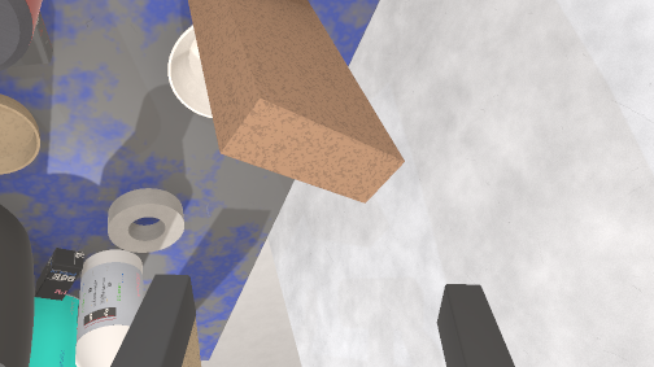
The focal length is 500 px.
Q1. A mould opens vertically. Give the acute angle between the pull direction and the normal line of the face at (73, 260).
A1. 89 deg.

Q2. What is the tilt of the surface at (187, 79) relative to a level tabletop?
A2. 45 deg.

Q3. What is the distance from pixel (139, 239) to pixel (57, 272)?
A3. 0.079 metres.

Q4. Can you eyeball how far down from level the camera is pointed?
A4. 42 deg.

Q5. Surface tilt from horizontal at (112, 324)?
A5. 90 deg.

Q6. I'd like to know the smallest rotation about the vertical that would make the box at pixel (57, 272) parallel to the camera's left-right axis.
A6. 52 deg.

